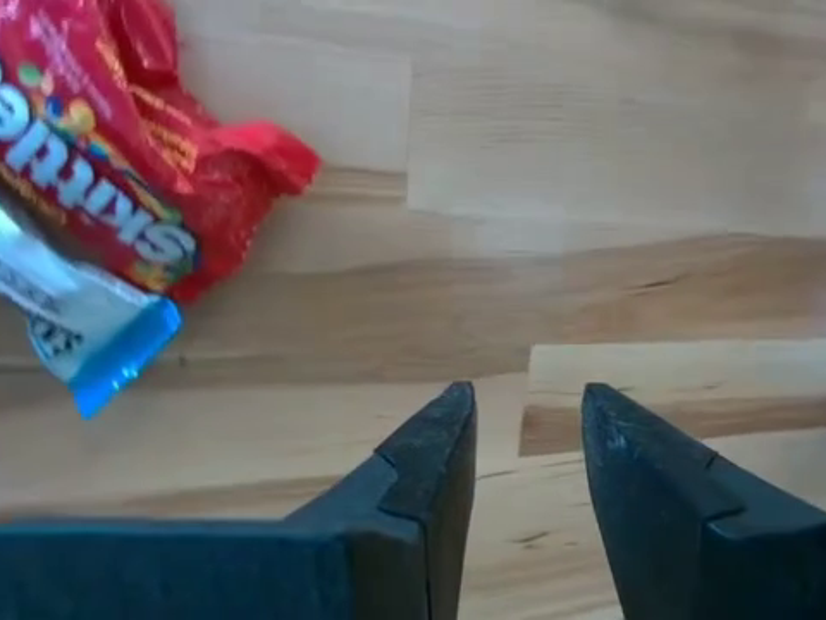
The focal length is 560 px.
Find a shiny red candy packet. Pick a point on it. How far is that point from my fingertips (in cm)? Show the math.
Where the fingertips would meet: at (535, 412), depth ~ 11.0 cm
Shiny red candy packet: at (57, 93), depth ~ 11.9 cm
Ahead = object depth - fingertip depth = 11.9 - 11.0 = 0.9 cm
Right of the fingertips ~ -10.2 cm
Down from the fingertips ~ -6.7 cm
Straight-line distance = sqrt(ahead**2 + right**2 + down**2) = sqrt(0.9**2 + (-10.2)**2 + (-6.7)**2) = 12.2 cm
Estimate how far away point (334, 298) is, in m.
0.17
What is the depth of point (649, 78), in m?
0.19
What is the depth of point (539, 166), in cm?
18.2
